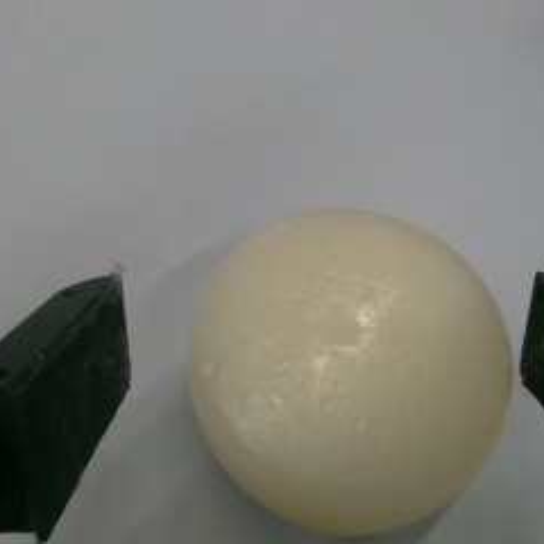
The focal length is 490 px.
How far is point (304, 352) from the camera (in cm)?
9.2
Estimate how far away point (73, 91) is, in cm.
17.5
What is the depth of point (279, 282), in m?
0.099
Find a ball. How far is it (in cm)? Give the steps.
Location: (350, 377)
Edge pixels: (201, 298), (493, 444)
Size in the image = √((493 - 201)² + (444 - 298)²) = 326 px
Real size ≈ 6.3 cm
Distance = focal length × real size / size in the image = 490 × 6.3 / 326 = 9.5 cm
